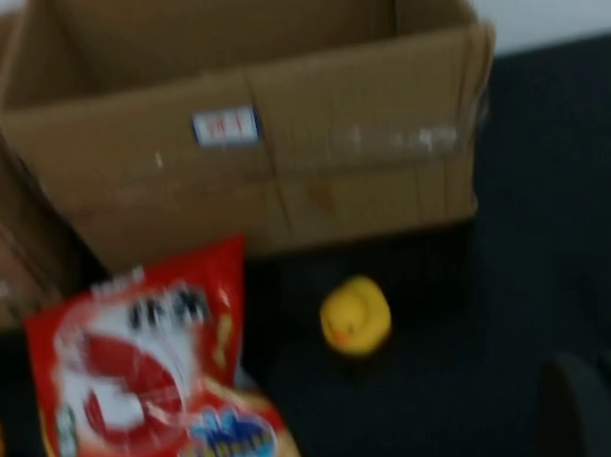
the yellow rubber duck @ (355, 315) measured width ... 4.9 cm
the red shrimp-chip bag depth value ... 42.0 cm
